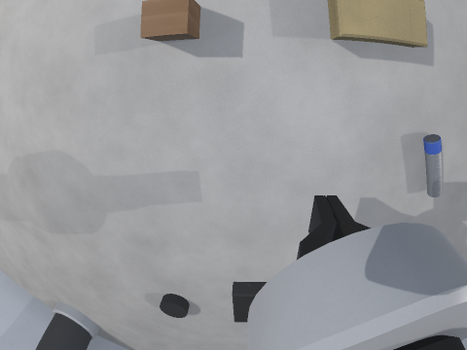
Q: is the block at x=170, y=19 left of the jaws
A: yes
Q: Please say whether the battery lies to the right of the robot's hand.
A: yes
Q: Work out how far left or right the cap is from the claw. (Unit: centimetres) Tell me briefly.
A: Roughly 11.9 centimeters left.
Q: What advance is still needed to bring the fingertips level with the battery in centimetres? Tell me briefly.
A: Approx. 2.9 centimeters.
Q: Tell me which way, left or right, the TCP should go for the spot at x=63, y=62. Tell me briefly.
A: The spot at x=63, y=62? left.
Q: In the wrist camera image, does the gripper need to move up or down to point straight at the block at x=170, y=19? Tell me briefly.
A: Up, in the image.
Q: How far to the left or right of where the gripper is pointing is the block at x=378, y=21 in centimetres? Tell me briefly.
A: 3.2 centimeters right, roughly.
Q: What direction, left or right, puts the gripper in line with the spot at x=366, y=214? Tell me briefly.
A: right
